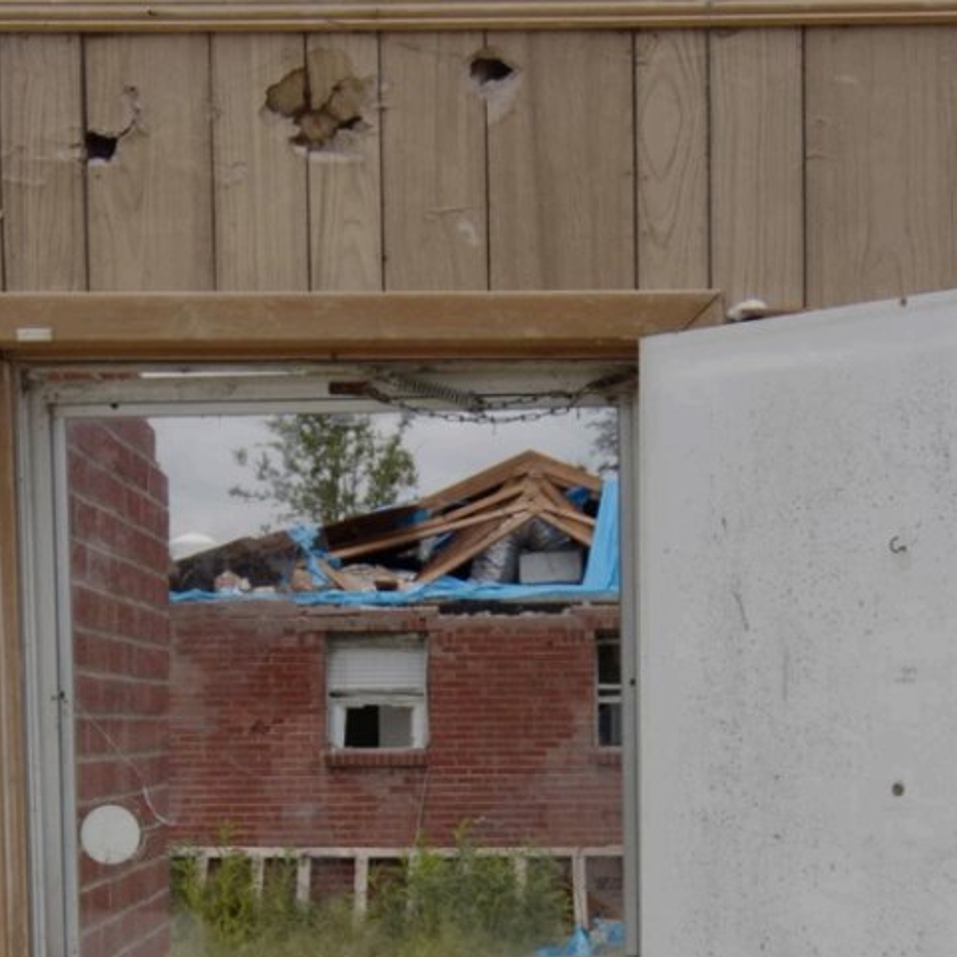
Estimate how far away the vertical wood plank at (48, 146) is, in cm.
195.0
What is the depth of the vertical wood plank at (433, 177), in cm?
196.8
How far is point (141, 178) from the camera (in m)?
1.956
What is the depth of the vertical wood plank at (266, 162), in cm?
196.2
